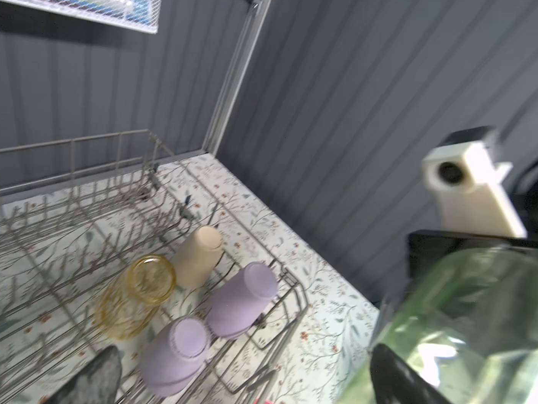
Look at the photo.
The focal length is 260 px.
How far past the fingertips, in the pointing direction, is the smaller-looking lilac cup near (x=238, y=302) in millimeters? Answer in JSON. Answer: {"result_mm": 233}
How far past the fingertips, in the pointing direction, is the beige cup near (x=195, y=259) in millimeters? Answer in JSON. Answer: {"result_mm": 293}
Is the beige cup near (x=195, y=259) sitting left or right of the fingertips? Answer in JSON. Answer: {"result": "left"}
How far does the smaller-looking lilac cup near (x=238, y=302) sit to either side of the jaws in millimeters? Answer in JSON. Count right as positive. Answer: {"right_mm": -6}
